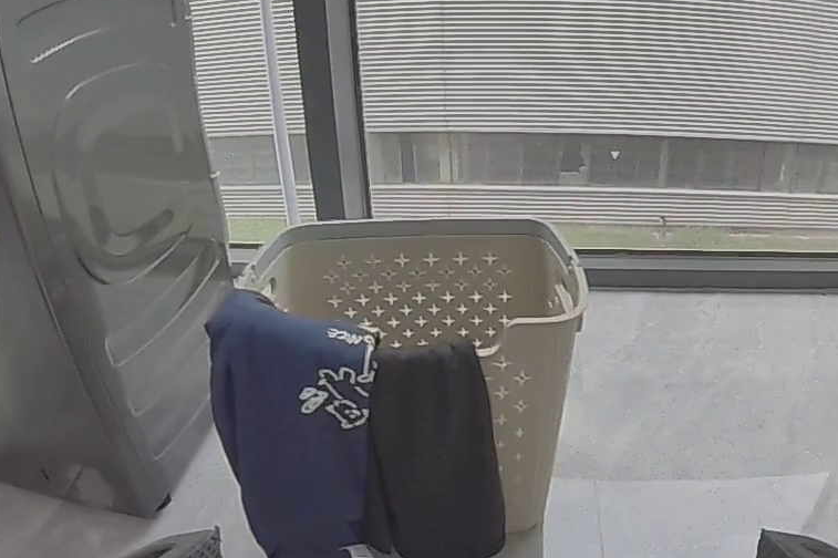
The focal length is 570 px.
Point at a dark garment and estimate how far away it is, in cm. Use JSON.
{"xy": [432, 429], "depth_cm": 55.9}
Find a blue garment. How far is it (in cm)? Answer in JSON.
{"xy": [291, 382], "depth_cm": 52.0}
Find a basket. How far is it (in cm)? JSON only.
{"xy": [424, 281], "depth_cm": 79.5}
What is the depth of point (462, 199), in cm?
130.7
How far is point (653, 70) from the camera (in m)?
1.150
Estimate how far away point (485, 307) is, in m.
0.814
